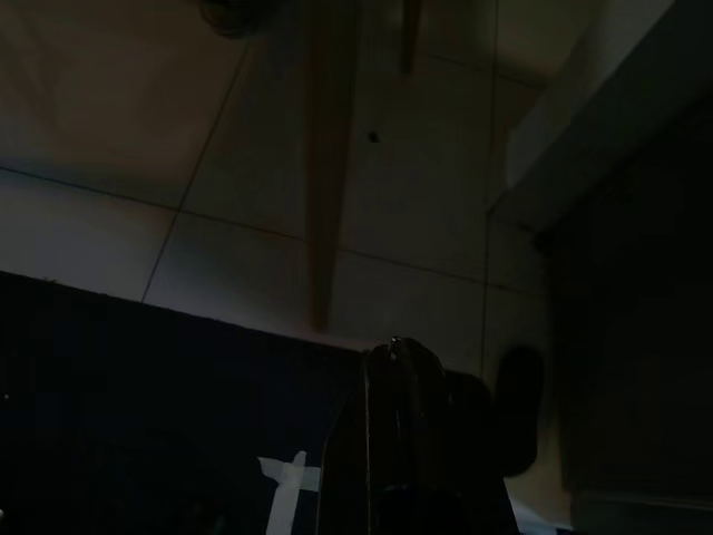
### Determine whether the spot at column 89, row 28 is located at a distance greater than 0.6 meters from the camera.
(1) Yes
(2) No
(1) Yes

### Determine whether the spot at column 519, row 175 is located at a distance greater than 2 meters from the camera.
(1) Yes
(2) No
(2) No

### Determine whether the spot at column 565, row 506 is located at a distance greater than 0.48 meters from the camera.
(1) No
(2) Yes
(2) Yes

### Determine whether the spot at column 406, row 272 is located at a distance greater than 0.4 meters from the camera.
(1) No
(2) Yes
(2) Yes

### Determine whether the spot at column 470, row 339 is located at a distance greater than 1 meter from the camera.
(1) No
(2) Yes
(1) No

